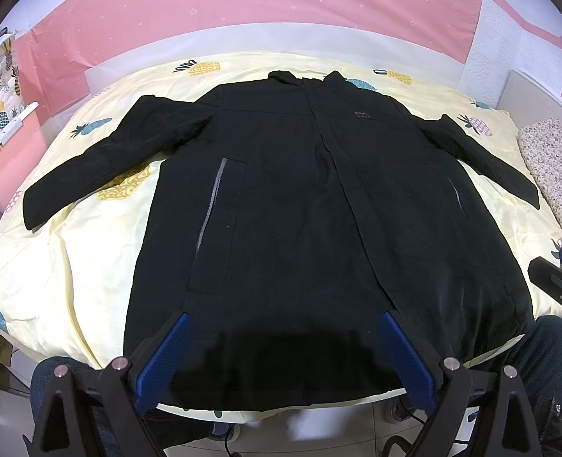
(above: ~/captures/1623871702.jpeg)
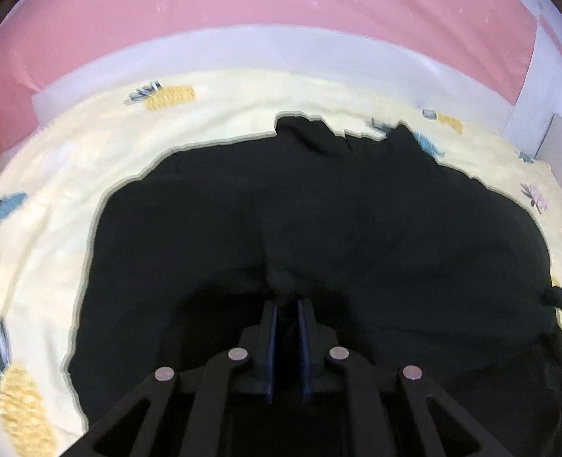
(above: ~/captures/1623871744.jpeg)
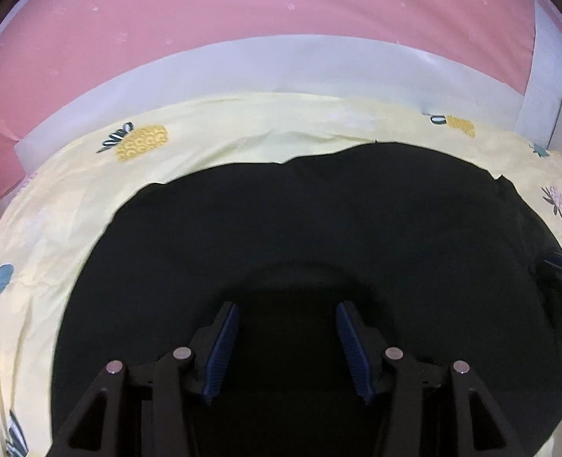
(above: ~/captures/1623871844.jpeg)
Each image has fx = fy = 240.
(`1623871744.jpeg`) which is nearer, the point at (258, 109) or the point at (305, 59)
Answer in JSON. {"result": "point at (258, 109)"}
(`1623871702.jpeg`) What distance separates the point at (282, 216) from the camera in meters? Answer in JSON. {"result_m": 0.248}
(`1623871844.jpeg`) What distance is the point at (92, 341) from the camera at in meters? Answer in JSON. {"result_m": 0.109}
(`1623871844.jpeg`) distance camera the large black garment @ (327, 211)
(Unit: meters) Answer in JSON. {"result_m": 0.156}
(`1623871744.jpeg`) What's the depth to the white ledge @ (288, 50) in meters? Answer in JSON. {"result_m": 0.458}
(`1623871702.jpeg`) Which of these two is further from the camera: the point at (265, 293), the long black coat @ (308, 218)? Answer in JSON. {"result": "long black coat @ (308, 218)"}
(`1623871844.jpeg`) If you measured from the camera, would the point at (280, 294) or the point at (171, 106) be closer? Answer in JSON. {"result": "point at (280, 294)"}
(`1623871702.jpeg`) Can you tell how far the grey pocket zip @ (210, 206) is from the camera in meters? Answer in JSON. {"result_m": 0.251}
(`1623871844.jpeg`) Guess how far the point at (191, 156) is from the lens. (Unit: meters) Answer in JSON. {"result_m": 0.320}
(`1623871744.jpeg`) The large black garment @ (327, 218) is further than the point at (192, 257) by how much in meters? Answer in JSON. {"result_m": 0.035}
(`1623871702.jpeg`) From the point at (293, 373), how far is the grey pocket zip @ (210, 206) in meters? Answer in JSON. {"result_m": 0.183}
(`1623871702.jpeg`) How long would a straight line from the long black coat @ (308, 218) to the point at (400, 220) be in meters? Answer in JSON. {"result_m": 0.102}
